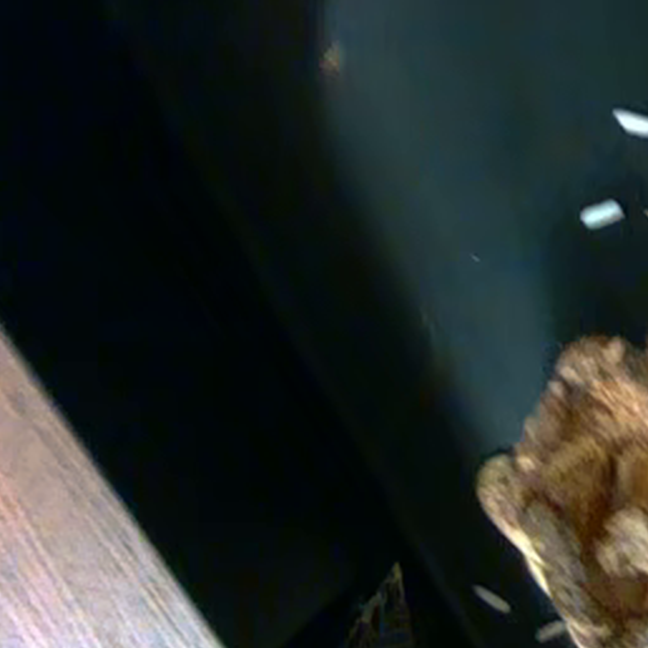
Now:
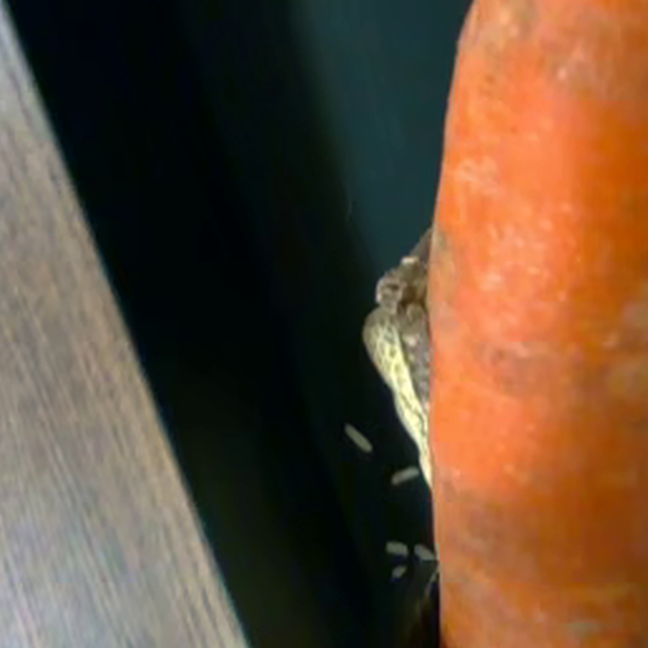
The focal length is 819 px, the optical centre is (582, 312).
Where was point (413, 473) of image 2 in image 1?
[558, 629]
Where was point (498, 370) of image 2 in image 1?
out of view
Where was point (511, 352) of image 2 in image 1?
out of view
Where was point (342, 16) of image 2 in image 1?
[388, 131]
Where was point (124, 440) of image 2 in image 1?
hidden
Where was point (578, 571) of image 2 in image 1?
out of view
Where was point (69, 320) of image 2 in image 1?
hidden
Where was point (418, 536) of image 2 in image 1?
out of view
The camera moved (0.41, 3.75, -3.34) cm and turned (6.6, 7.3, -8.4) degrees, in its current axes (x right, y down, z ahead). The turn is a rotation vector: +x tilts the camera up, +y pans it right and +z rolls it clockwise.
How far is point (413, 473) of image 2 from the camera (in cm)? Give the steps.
In image 1: (558, 629)
Lens distortion: small
Corrected for the turn = (558, 629) rotated by (-6.6, -7.3, 8.4) degrees = (392, 734)
Disparity in y = 734 − 473 = 261 px
Pixels from centre = 734 − 312 = 422 px
Depth = (focal length × move down − pixels from centre × move ahead) ÷ disparity = (819 × 3.75 − 422 × (-3.34)) ÷ 261 = (3071.25 − (-1409.48)) ÷ 261 = 4480.73 ÷ 261 = 17.2 cm
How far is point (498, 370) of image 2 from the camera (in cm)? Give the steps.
In image 1: out of view, so can't triangulate
Depth by eye ≈ 7.1 cm
